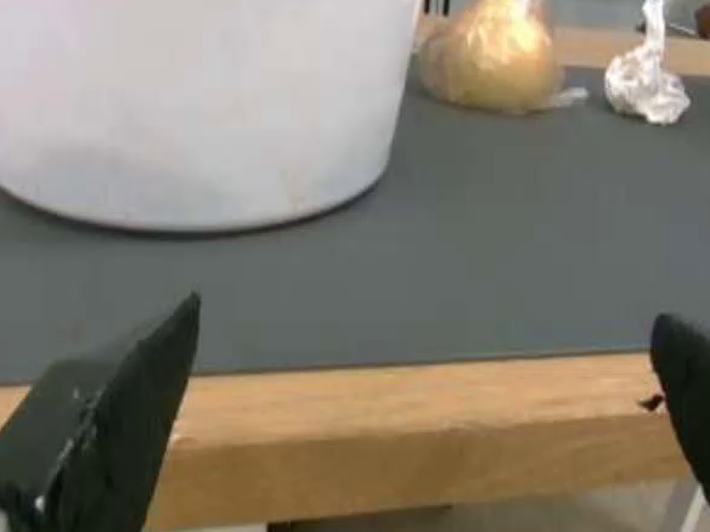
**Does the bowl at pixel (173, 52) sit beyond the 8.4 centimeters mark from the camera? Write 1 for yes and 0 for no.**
1

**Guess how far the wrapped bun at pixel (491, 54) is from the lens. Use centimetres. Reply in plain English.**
The range from the camera to the wrapped bun at pixel (491, 54) is 39.1 centimeters.

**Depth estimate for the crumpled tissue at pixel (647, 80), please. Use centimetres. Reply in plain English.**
The image puts the crumpled tissue at pixel (647, 80) at a depth of 42.1 centimeters.

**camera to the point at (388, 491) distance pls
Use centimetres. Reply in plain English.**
Seen from the camera, the point at (388, 491) lies at a depth of 16.3 centimeters.

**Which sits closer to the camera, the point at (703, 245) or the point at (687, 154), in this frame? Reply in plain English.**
Depth-wise, of the point at (703, 245) and the point at (687, 154), the nearer is the point at (703, 245).

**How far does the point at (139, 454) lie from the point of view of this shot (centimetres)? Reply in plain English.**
The camera sees the point at (139, 454) at a depth of 10.0 centimeters.

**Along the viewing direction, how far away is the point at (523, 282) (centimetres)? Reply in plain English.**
Looking through the camera, the point at (523, 282) is about 21.9 centimeters away.

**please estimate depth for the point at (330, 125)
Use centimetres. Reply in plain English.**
The distance between the camera and the point at (330, 125) comes out to 22.6 centimeters.

